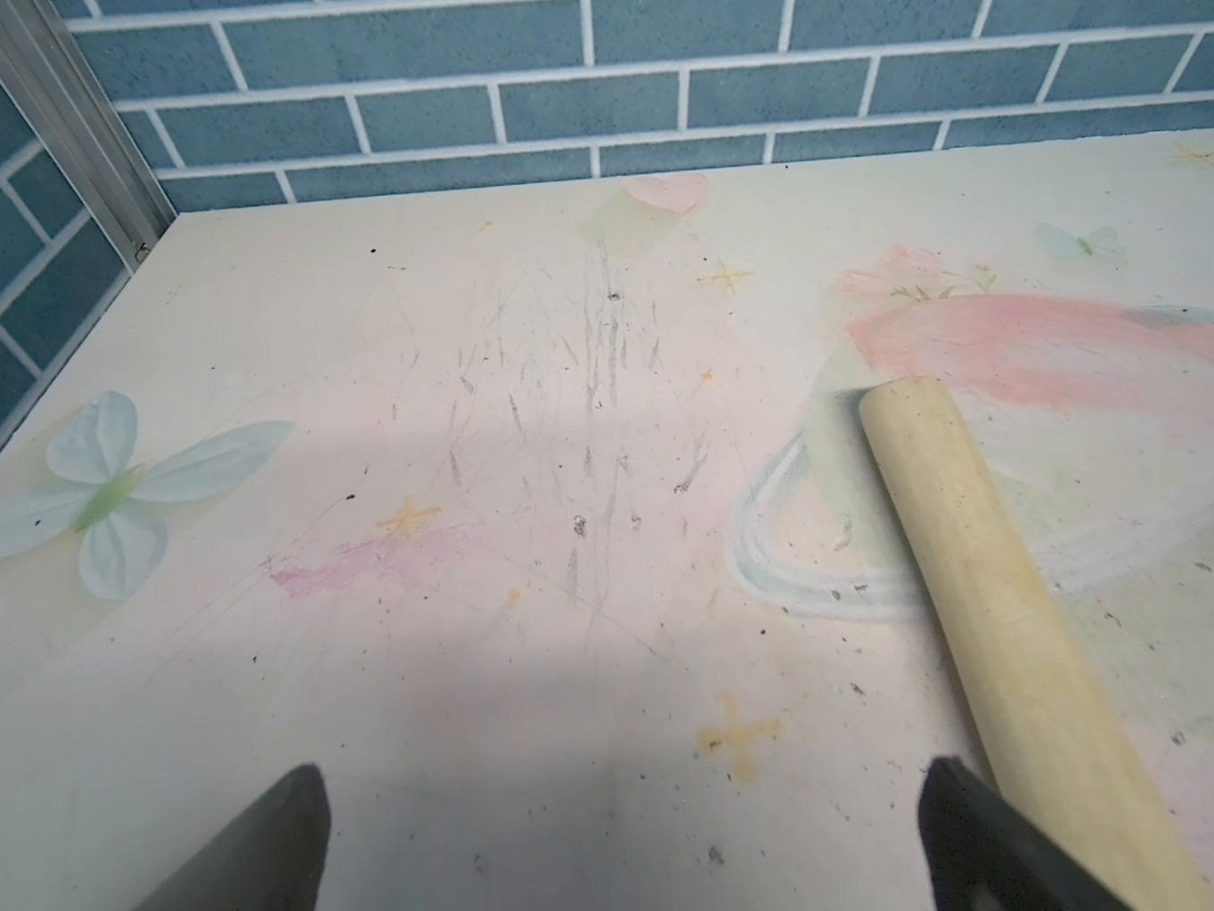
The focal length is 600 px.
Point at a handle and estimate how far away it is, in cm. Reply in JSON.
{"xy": [1061, 750], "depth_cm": 14.8}
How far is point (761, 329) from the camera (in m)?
0.28
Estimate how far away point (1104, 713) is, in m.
0.15
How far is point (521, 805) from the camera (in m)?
0.16
